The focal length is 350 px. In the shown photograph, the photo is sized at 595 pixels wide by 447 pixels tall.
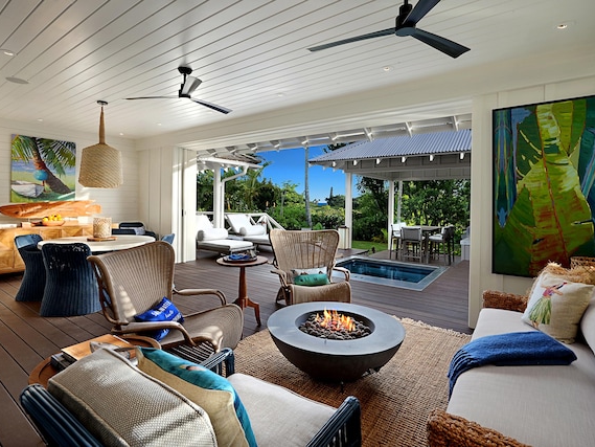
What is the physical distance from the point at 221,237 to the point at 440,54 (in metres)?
6.62

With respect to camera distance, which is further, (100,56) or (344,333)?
(100,56)

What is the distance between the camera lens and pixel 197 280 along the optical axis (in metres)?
6.01

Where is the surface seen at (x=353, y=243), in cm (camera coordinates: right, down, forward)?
(253, 89, 1551)

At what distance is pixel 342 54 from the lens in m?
3.39

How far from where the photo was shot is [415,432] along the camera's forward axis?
205cm

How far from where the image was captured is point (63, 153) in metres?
6.90

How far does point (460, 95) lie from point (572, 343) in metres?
2.72

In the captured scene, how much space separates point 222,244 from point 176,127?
2.76m

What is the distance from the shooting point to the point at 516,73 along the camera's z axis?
11.4 ft

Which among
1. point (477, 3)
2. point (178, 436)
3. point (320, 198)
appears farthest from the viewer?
point (320, 198)

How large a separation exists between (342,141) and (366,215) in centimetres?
943

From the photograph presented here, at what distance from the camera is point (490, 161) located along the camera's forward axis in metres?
3.66

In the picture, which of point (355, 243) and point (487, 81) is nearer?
point (487, 81)

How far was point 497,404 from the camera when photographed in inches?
60.5

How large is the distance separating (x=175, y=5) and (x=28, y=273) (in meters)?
4.13

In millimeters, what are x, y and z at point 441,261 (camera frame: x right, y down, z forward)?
(3596, 940, 8653)

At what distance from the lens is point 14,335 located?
344cm

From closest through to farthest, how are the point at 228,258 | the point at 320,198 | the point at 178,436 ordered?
the point at 178,436 → the point at 228,258 → the point at 320,198

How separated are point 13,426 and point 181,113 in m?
4.81

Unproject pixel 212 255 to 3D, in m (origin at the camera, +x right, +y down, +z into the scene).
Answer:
(-2.13, 0.81, 8.66)

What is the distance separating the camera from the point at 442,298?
16.4 ft

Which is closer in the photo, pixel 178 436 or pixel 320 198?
pixel 178 436
